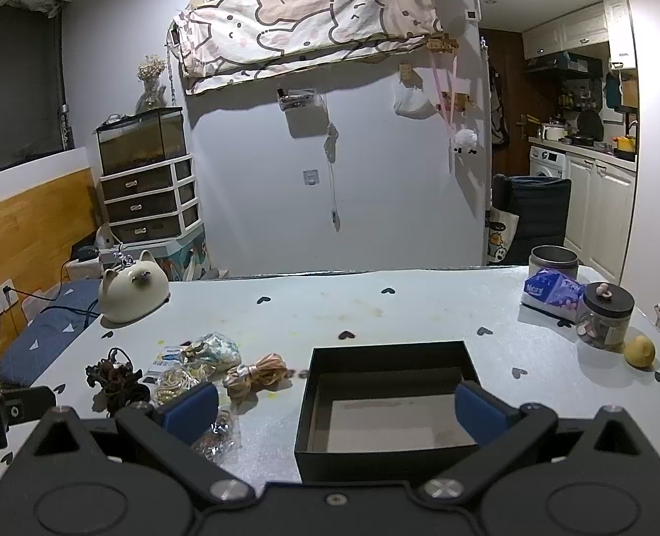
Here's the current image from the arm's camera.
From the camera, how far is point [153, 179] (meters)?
1.180 m

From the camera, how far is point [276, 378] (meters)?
0.495 m

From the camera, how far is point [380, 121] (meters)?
1.241 m

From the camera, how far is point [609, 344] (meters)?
0.457 m

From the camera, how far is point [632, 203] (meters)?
1.521 m

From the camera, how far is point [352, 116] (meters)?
1.247 m

